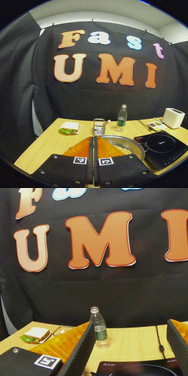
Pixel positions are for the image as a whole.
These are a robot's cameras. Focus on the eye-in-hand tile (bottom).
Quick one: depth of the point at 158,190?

62.7 cm

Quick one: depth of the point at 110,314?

86.7 cm

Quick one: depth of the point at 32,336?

69.4 cm

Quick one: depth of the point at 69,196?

75.9 cm

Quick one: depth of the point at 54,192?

77.5 cm

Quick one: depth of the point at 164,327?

70.0 cm

